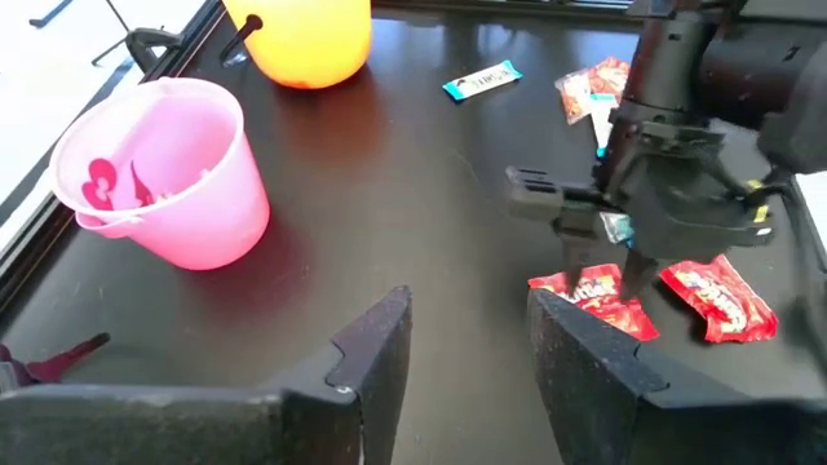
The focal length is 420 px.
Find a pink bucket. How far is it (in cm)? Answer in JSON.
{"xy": [157, 180], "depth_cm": 40.7}
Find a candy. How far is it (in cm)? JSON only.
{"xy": [742, 322], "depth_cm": 33.2}
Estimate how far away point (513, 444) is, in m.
0.31
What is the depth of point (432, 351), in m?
0.34
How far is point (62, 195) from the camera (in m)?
0.30
